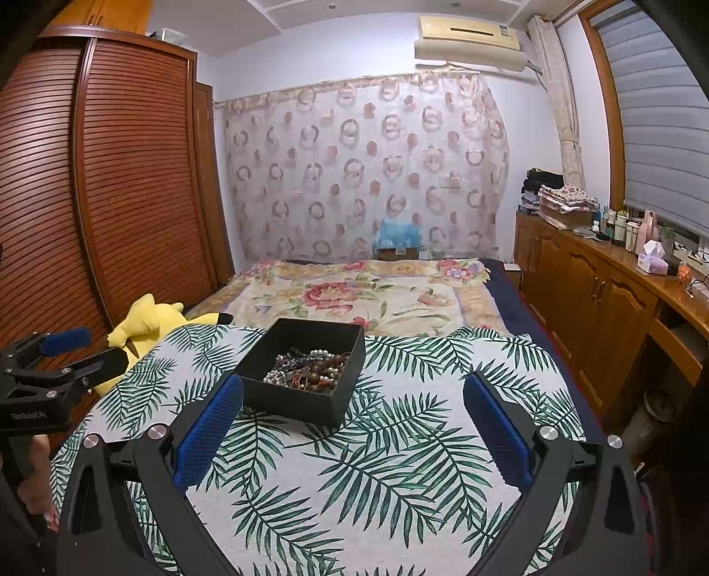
Which has the larger distance to the camera, the spot at pixel (219, 149) or the spot at pixel (288, 522)? spot at pixel (219, 149)
Find the depth of the spot at pixel (484, 132). I need it in inches. 64.3
Farther one, the spot at pixel (349, 79) or the spot at pixel (144, 449)? spot at pixel (349, 79)
I'm trying to figure out if the spot at pixel (433, 401) or the spot at pixel (331, 313) is closer to the camera. Which? spot at pixel (433, 401)
Q: distance between the spot at pixel (484, 132) and the spot at pixel (433, 401), in inches? 84.0
Find the distance between the spot at pixel (219, 149) and the spot at pixel (288, 522). I need it in inches. 104.4
